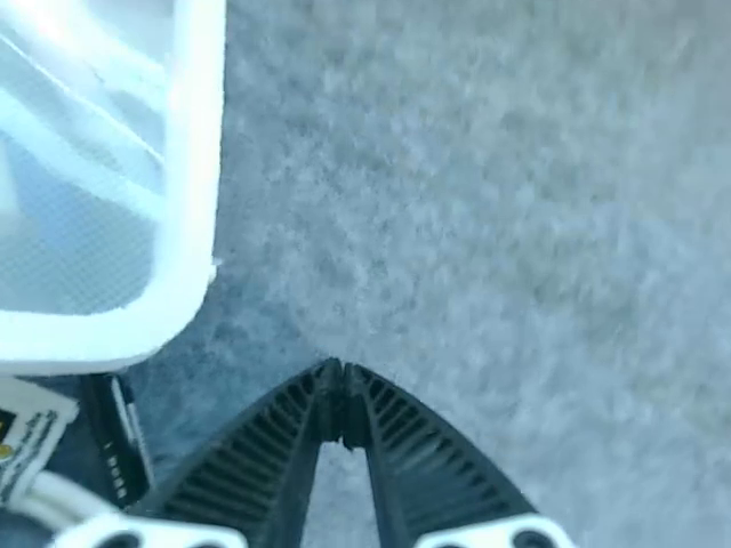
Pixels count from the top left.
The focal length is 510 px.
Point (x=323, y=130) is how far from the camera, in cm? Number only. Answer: 16.1
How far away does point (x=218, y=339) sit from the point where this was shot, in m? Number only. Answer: 0.142
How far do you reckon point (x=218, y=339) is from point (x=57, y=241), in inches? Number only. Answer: 2.0
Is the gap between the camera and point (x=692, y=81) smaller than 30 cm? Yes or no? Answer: yes
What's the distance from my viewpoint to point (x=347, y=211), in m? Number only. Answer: 0.157
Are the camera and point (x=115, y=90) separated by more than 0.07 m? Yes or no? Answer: yes
